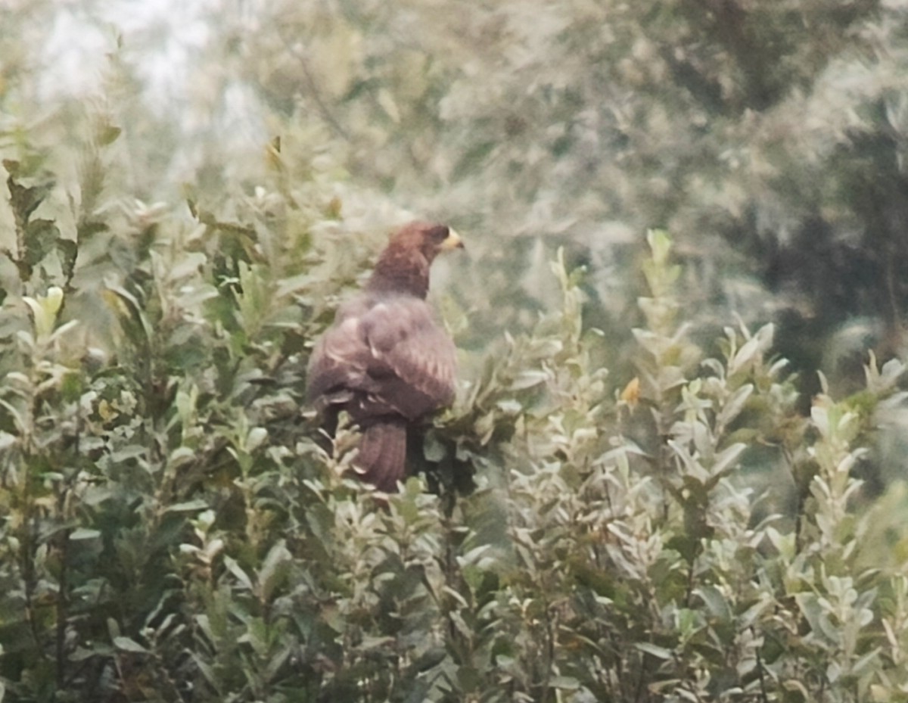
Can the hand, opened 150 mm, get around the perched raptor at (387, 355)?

No.

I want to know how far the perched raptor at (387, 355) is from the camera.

359.7 cm.

